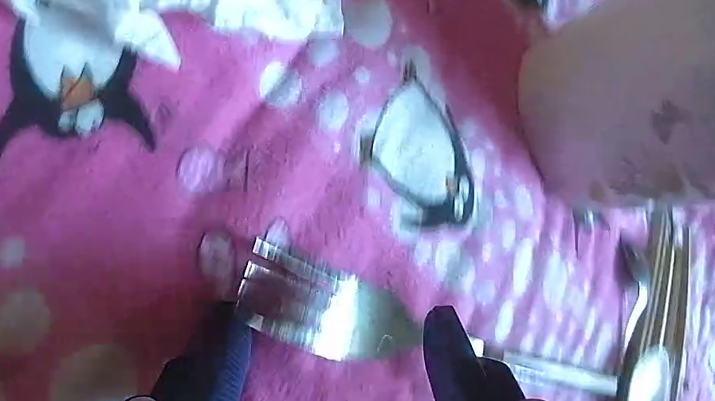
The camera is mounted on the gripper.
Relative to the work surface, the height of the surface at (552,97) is 1.7 cm.
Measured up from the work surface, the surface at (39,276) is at 0.0 cm.
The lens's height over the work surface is 11.3 cm.
